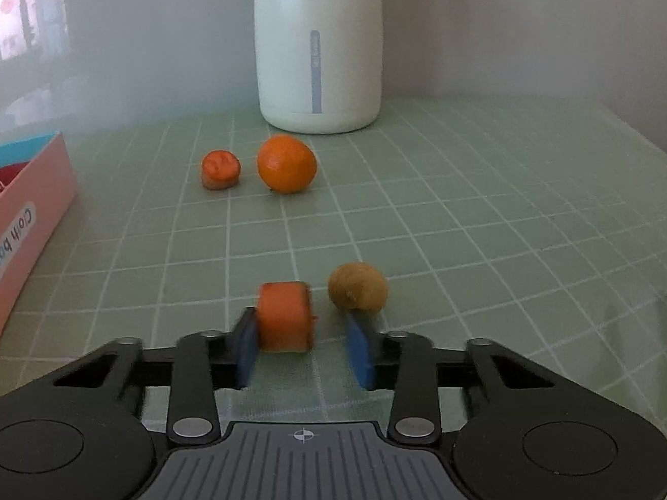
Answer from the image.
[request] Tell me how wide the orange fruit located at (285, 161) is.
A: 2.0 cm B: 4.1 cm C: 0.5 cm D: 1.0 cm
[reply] B: 4.1 cm
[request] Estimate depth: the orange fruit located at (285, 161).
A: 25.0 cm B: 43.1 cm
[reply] A: 25.0 cm
